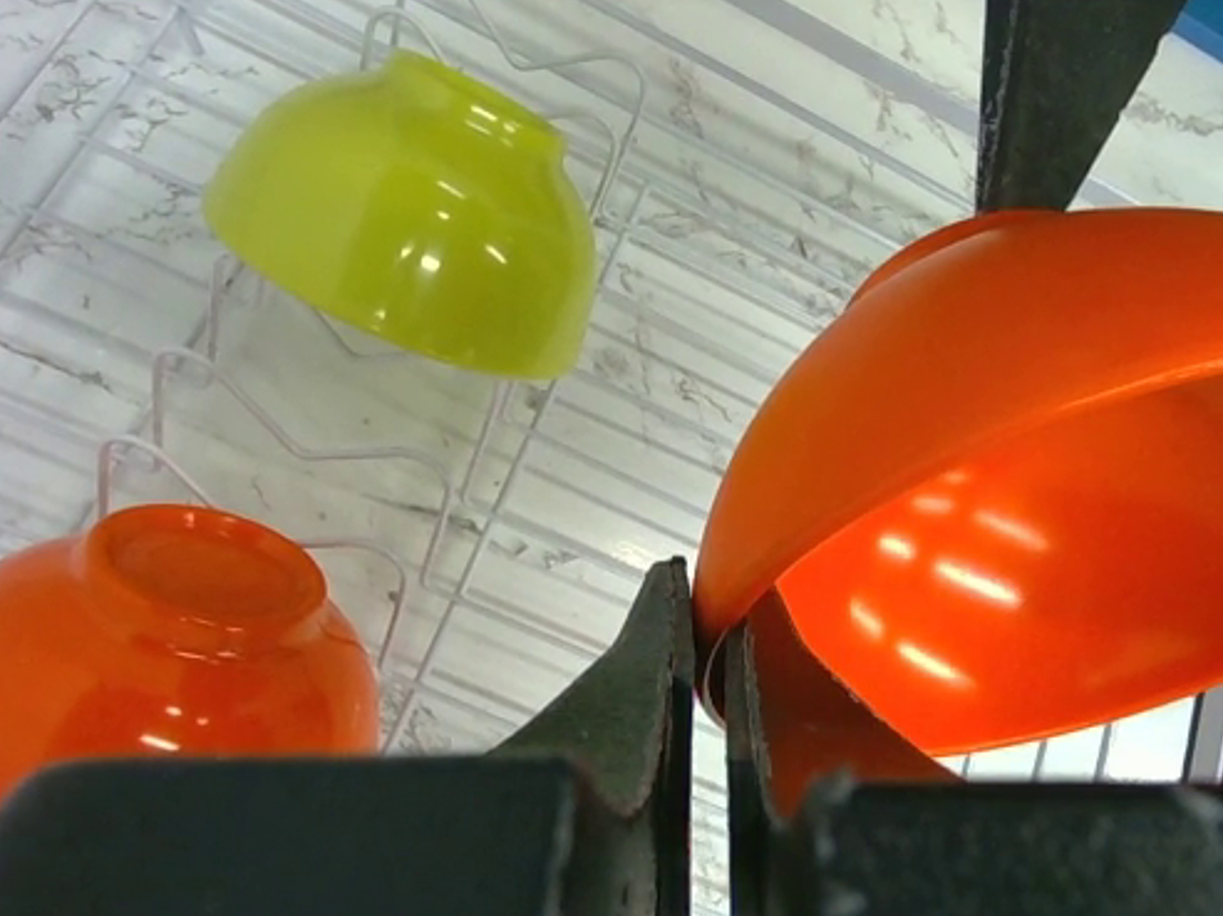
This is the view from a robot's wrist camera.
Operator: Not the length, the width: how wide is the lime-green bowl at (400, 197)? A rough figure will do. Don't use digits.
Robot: ten centimetres
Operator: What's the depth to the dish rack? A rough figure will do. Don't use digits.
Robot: thirty-two centimetres
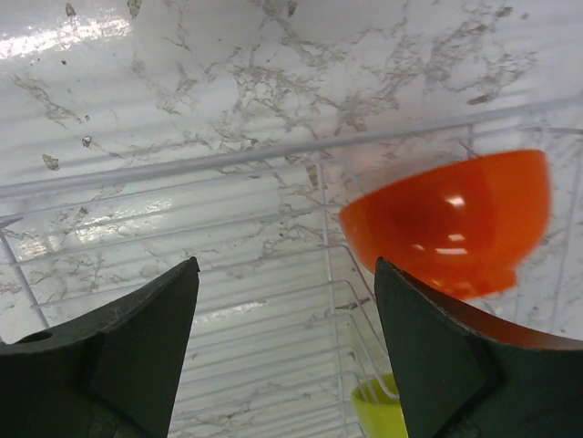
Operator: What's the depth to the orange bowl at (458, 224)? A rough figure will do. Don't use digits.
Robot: sixteen centimetres
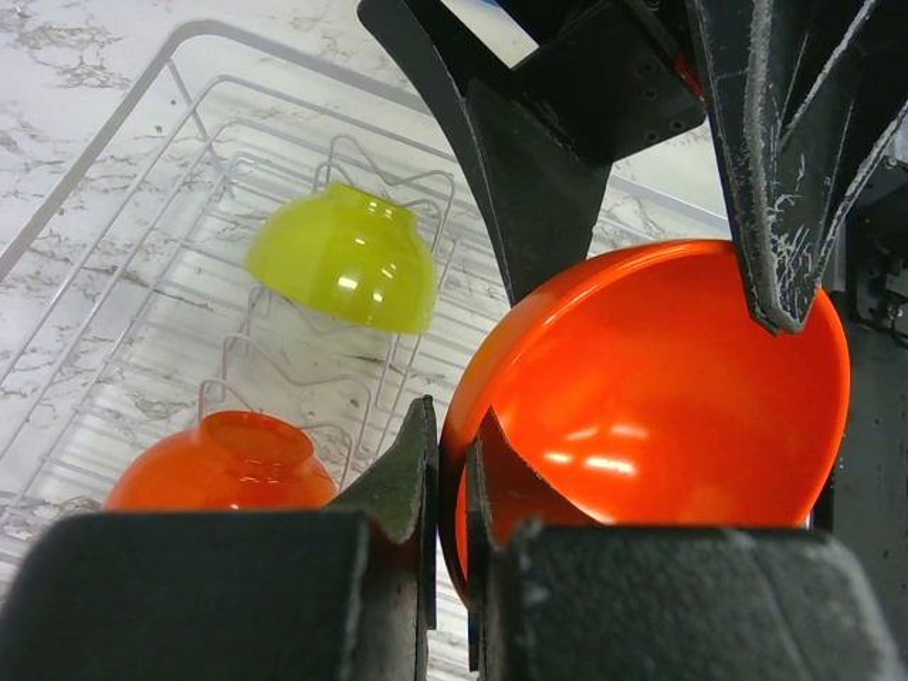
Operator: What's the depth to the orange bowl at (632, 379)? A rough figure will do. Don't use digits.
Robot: eighteen centimetres
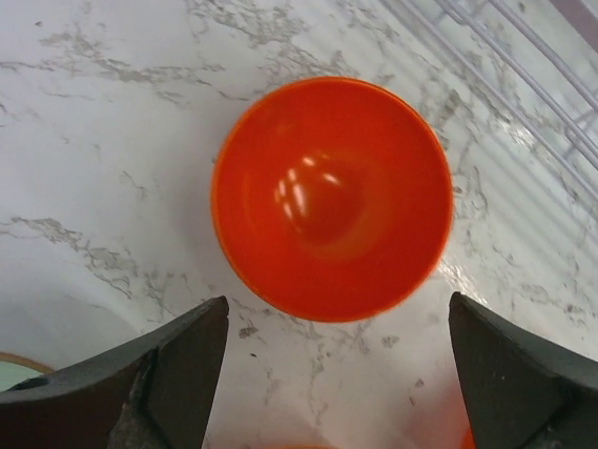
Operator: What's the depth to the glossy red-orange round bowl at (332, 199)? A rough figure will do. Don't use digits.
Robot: twenty-two centimetres
